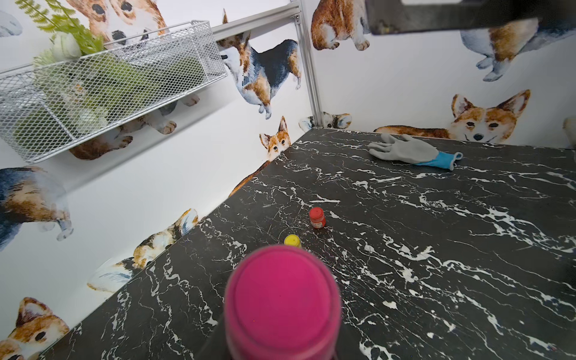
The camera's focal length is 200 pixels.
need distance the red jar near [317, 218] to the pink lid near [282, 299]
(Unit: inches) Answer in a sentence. They're about 15.7 inches apart.
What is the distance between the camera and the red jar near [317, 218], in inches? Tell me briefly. Estimated at 17.7 inches.
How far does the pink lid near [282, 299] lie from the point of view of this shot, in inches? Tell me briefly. Estimated at 2.4 inches.
